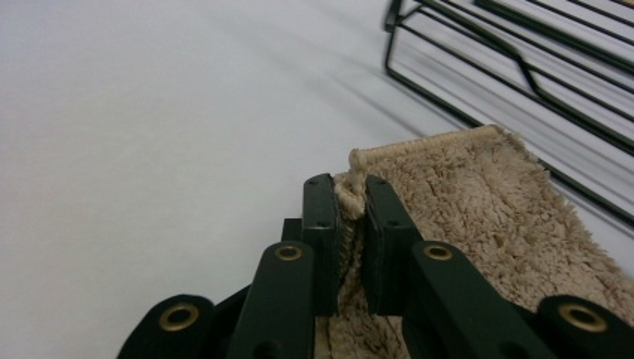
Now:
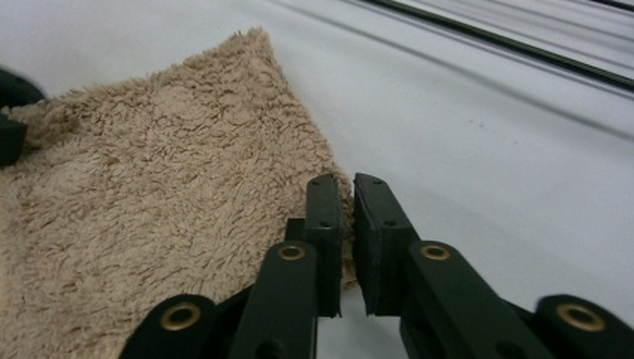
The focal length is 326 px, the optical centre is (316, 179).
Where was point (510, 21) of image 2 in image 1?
[597, 171]
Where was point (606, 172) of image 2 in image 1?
out of view
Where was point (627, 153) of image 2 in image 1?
out of view
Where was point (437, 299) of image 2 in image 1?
on the gripper
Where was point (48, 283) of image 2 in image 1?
out of view
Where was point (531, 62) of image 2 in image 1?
[621, 225]
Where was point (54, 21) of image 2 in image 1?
[112, 58]
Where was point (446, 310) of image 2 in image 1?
on the gripper
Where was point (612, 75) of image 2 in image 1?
out of view
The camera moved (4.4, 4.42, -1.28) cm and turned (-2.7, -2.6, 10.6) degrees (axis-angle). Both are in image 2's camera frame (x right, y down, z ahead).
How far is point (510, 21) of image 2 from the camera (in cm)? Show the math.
Same point in image 1: (597, 171)
Lens distortion: small
With the camera's turn undone = (597, 171) rotated by (2.7, 2.6, -10.6) degrees = (618, 100)
Shift in x = 618 - 510 = 108 px
Pixels from centre = 618 - 316 = 302 px
Depth = (focal length · move right - pixels from centre · move ahead) / shift = (326 · 4.4 - 302 · (-1.28)) / 108 = (1434.4 - (-386.56)) / 108 = 1820.96 / 108 = 16.9 cm
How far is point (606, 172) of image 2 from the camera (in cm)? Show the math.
Same point in image 1: out of view, so can't triangulate
Depth by eye ≈ 12.6 cm
